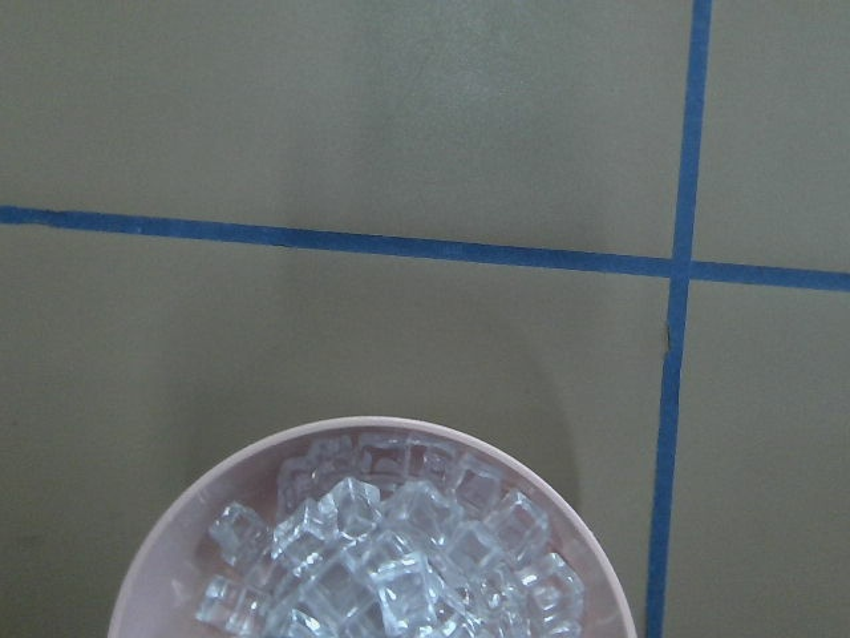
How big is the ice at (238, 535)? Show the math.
True span ≈ 2.5 cm
Endpoints: (218, 518), (260, 553)
Span in the image = √((260 − 218)² + (553 − 518)²) = 55 px
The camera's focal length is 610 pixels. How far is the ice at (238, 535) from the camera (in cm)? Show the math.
Distance from the camera = focal length × true span ÷ span in the image = 610 × 2.5 ÷ 55 = 27.7 cm
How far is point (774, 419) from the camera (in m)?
0.329
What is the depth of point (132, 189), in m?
0.332
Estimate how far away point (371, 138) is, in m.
0.331
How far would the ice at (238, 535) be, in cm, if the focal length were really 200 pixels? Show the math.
Distance from the camera = focal length × true span ÷ span in the image = 200 × 2.5 ÷ 55 = 9.1 cm
